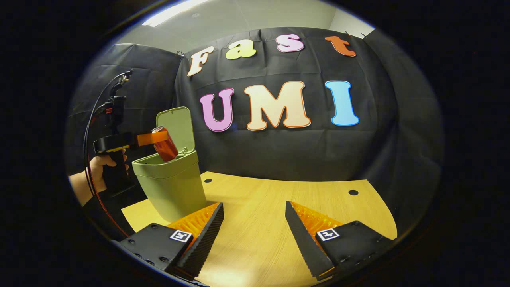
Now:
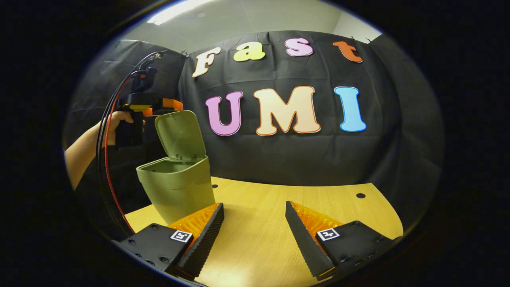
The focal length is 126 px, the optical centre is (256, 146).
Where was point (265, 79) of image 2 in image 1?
[255, 75]
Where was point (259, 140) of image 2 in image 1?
[250, 135]
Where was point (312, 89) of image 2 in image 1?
[302, 84]
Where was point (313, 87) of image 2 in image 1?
[303, 82]
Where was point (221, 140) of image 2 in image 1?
[215, 135]
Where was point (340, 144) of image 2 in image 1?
[331, 139]
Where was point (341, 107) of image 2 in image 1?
[332, 101]
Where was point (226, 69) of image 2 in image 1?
[219, 68]
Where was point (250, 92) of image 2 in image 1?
[241, 89]
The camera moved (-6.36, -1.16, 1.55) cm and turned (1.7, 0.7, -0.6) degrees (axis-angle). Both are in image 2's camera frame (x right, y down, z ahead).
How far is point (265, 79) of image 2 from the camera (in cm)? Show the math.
Same point in image 1: (255, 75)
Lens distortion: too large to triangulate
Estimated depth ≈ 69.3 cm
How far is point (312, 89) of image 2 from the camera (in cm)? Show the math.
Same point in image 1: (302, 84)
Lens distortion: too large to triangulate
Estimated depth ≈ 61.6 cm
